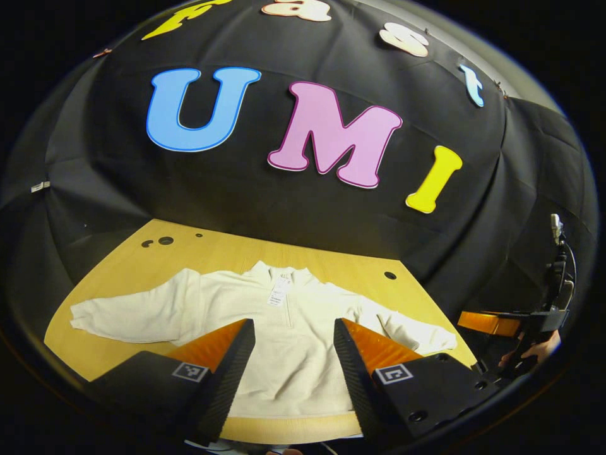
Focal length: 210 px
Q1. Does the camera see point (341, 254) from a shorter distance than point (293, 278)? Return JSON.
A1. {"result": false}

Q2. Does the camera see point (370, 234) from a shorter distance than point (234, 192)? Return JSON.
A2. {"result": false}

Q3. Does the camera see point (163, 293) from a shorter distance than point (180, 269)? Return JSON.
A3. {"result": true}

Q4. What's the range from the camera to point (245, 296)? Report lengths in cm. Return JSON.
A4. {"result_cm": 46.9}

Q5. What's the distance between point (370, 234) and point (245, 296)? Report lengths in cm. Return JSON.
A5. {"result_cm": 53.1}

